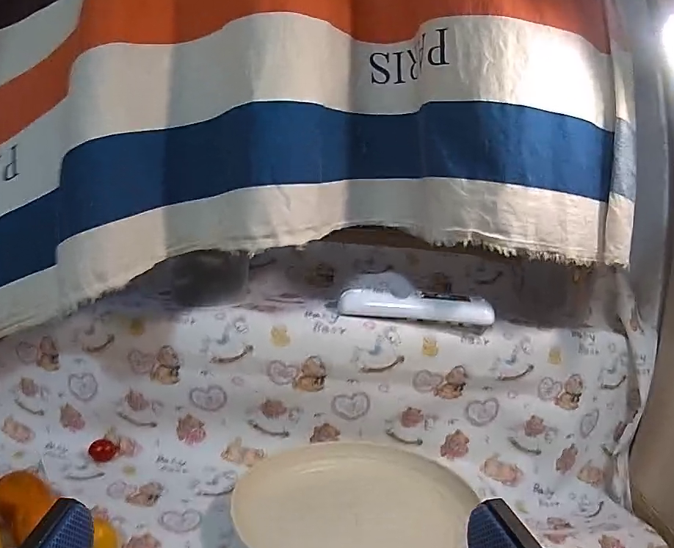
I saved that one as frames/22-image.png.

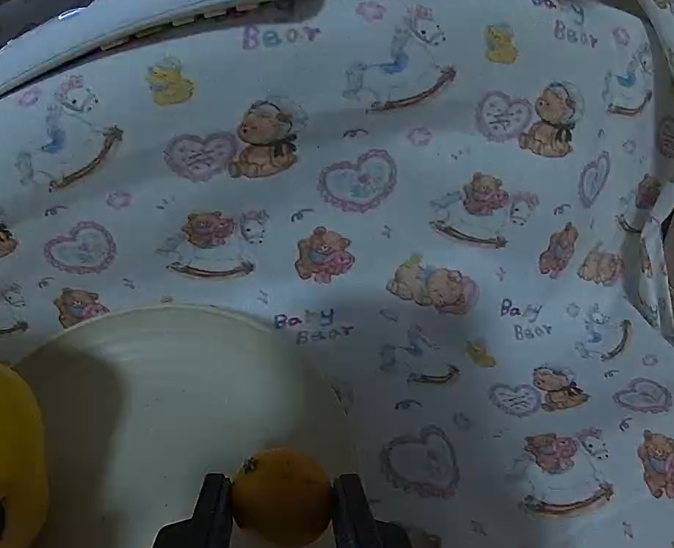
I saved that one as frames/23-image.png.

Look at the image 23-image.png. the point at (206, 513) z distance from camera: 8.7 centimeters
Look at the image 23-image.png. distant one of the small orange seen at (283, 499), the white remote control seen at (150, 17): the white remote control
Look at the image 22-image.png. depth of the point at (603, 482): 41.6 centimeters
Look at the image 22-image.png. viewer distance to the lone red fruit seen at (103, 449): 36.3 centimeters
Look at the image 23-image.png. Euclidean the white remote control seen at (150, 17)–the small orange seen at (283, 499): 15.8 centimeters
